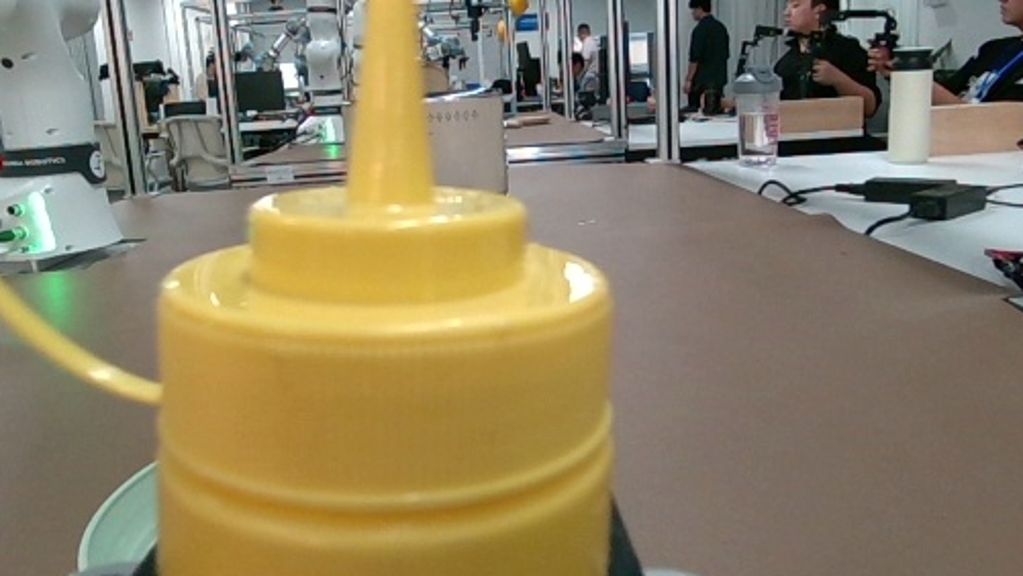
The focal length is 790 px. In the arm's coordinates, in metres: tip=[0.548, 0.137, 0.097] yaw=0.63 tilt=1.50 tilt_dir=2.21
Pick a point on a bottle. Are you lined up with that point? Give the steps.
Bottle: at (388, 454)
Spot straight below the gripper: below the picture
Error right in the picture: about 0.005 m
Error up in the picture: about -0.071 m, after correcting for the viewing angle (in raw pixels, the point is above the landing spot)
Picture right, in the arm's axes = (cos(yaw), sin(yaw)) = (cos(0.63), sin(0.63)) = (0.808, 0.589)
Picture up, in the arm's axes = (-sin(yaw), cos(yaw)) = (-0.589, 0.808)
Move = error right * picture right + error up * picture up = 0.005 * (0.808, 0.589) + (-0.071) * (-0.589, 0.808) = (0.046, -0.054) m
Target = tip + move = (0.548, 0.137) + (0.046, -0.054) = (0.594, 0.083) m
Length of the move = sqrt(0.046^2 + (-0.054)^2) = 0.071 m
Lined up (within 0.02 m)? 0.071 >= 0.02, so no
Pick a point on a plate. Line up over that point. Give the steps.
Plate: at (121, 530)
Spot straight below the gripper: below the picture
Error right in the picture: about -0.137 m
Error up in the picture: about 0.147 m
Picture right, in the arm's axes = (cos(yaw), sin(yaw)) = (cos(0.63), sin(0.63)) = (0.808, 0.589)
Picture up, in the arm's axes = (-sin(yaw), cos(yaw)) = (-0.589, 0.808)
Move = error right * picture right + error up * picture up = -0.137 * (0.808, 0.589) + 0.147 * (-0.589, 0.808) = (-0.197, 0.038) m
Target = tip + move = (0.548, 0.137) + (-0.197, 0.038) = (0.351, 0.175) m
Length of the move = sqrt((-0.197)^2 + 0.038^2) = 0.201 m
Lined up already (within 0.02 m)? 0.201 >= 0.02, so no
